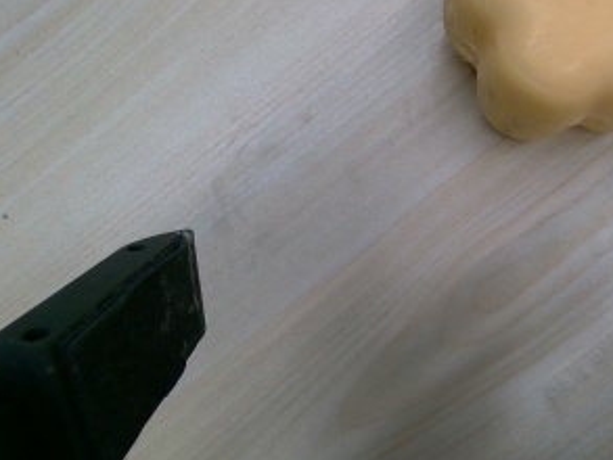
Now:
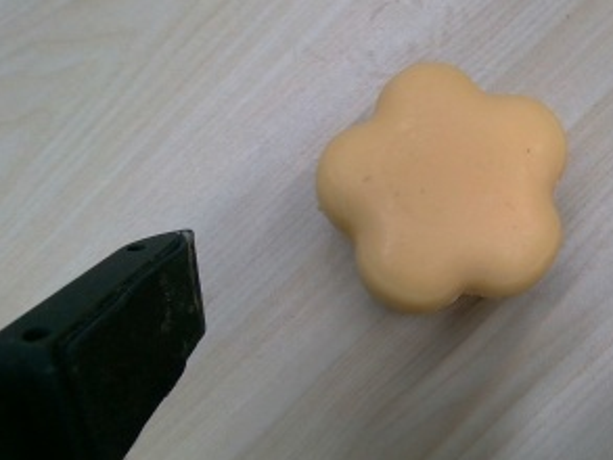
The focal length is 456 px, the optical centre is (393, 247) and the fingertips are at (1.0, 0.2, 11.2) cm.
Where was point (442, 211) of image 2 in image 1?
[594, 5]
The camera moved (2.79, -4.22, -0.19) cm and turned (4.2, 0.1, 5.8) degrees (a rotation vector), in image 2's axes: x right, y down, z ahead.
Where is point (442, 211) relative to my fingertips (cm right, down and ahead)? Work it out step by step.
Match in image 1: (594, 5)
Lens distortion: small
Corrected for the turn = (594, 5) rotated by (-4.2, -0.1, -5.8) degrees = (563, 28)
Disparity in y = 28 - 211 = -183 px
Pixels from centre = 28 - 247 = -219 px
Depth = (focal length · move down - pixels from centre · move ahead) / disparity = (456 · (-4.22) - (-219) · (-0.19)) / (-183) = (-1924.32 - 41.61) / (-183) = -1965.93 / (-183) = 10.7 cm
Right of the camera = (x - centre x) · depth / focal length = (442 - 393) · 10.7 / 456 = 1.1 cm
Down from the camera = (y - centre y) · depth / focal length = (211 - 247) · 10.7 / 456 = -0.8 cm
Offset = (right, down, depth) - fingertips = (1.1, -0.8, 10.7) - (1.0, 0.2, 11.2) = (0.1, -1.0, -0.5) cm
Between the fingers? maybe
